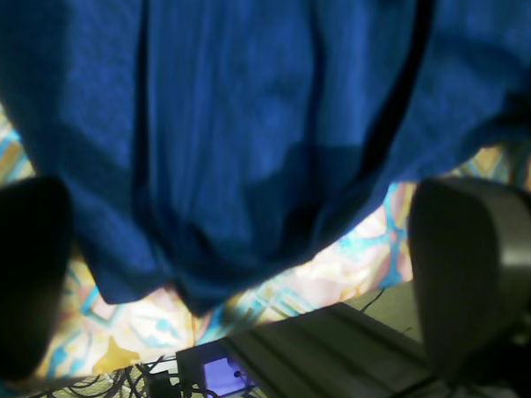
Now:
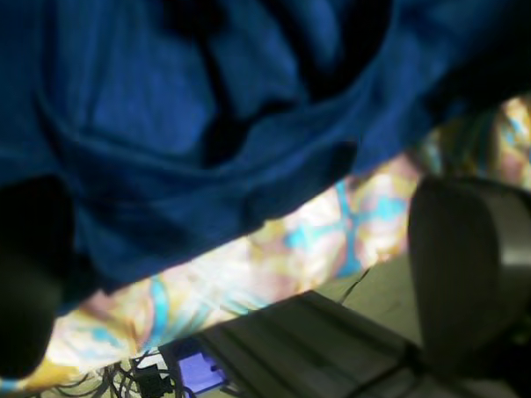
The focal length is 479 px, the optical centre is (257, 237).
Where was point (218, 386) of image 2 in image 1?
[241, 391]
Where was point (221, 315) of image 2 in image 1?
[271, 315]
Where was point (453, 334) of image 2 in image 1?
on the gripper
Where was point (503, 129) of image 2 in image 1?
out of view
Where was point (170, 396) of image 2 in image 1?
out of view
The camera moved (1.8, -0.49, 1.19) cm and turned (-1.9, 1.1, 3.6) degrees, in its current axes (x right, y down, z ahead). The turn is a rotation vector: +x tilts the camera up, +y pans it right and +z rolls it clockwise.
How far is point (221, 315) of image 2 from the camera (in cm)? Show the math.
In image 1: (271, 315)
Lens distortion: small
Without the rotation = (271, 315) rotated by (1.9, -1.1, -3.6) degrees = (266, 298)
Shift in x = 266 − 221 = 45 px
Pixels from centre = 266 − 257 = 9 px
Depth = (focal length × move right − pixels from centre × move ahead) ÷ shift = (479 × 1.8 − 9 × 1.19) ÷ 45 = (862.2 − 10.71) ÷ 45 = 851.49 ÷ 45 = 18.9 cm
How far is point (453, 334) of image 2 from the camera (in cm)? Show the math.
In image 1: it moves with the camera, so can't triangulate
Depth ≈ 8.1 cm
